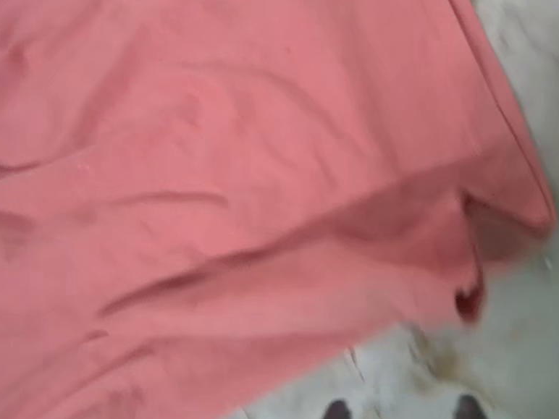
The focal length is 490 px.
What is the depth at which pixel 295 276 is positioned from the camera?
25.5 centimetres

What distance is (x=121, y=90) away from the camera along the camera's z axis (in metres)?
0.336

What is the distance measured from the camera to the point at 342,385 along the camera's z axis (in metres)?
0.231

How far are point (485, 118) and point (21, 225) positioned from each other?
272 millimetres

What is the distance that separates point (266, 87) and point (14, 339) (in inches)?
7.12

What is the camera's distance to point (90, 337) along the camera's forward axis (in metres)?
0.292

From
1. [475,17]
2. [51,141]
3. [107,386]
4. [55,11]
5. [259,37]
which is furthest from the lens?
[55,11]

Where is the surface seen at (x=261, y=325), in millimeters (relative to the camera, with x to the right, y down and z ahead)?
(-5, 51, 255)

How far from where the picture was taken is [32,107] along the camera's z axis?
1.184 ft

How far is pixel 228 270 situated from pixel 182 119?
3.74 inches

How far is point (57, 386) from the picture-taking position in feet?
0.955

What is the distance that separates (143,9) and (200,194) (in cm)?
14.3

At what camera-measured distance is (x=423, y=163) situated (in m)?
0.242

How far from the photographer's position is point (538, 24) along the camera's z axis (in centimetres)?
23.6

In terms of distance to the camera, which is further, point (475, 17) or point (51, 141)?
point (51, 141)

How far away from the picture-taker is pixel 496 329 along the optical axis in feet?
0.683

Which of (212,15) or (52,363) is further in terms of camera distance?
(212,15)

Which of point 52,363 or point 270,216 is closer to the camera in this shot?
point 270,216

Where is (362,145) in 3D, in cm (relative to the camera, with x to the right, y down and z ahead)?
(4.5, -3.2, 25.9)

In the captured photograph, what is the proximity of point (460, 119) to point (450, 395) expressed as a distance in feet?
0.409

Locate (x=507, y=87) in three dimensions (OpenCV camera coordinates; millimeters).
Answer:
(120, -60, 234)

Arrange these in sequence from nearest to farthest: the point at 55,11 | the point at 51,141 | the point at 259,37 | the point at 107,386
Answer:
1. the point at 107,386
2. the point at 259,37
3. the point at 51,141
4. the point at 55,11

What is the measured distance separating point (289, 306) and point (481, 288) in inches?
3.67
